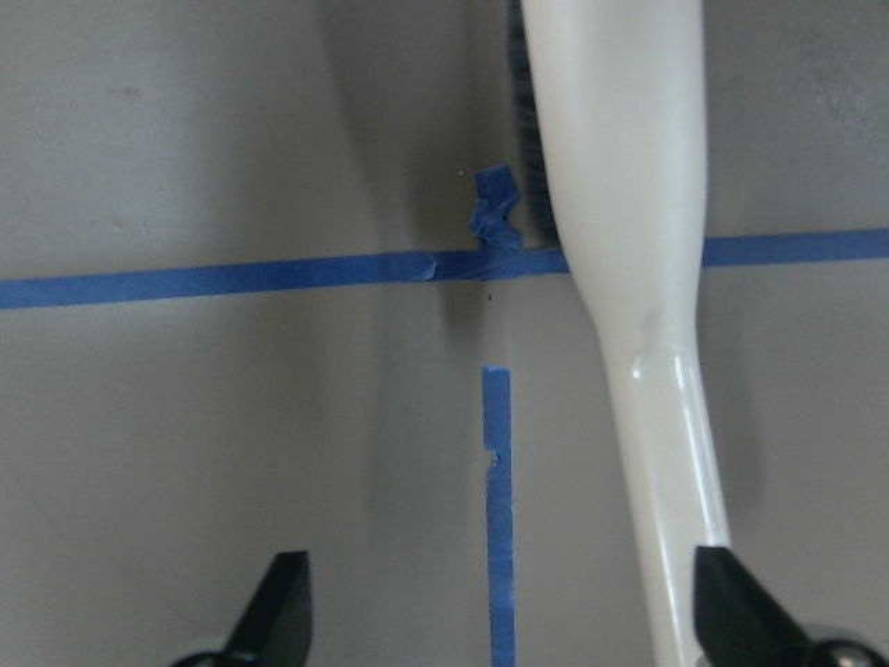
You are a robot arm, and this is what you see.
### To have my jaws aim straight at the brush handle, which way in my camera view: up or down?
up

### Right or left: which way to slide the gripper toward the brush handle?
right

